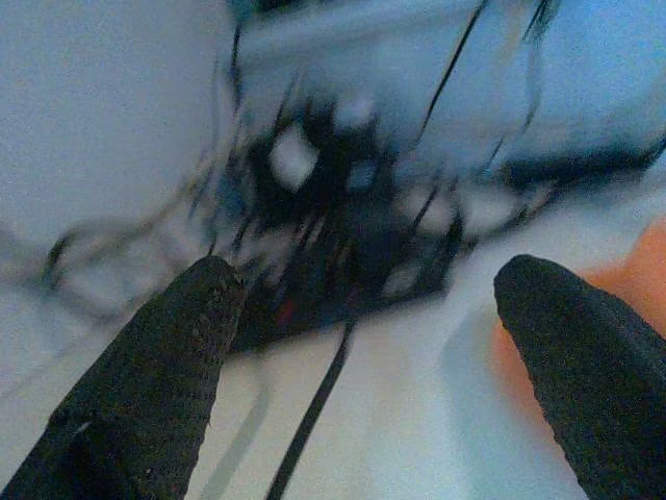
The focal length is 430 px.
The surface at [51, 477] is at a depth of 52 mm.
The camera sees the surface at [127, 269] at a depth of 412 mm.
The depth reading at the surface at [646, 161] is 446 mm.
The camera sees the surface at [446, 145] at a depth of 528 mm.
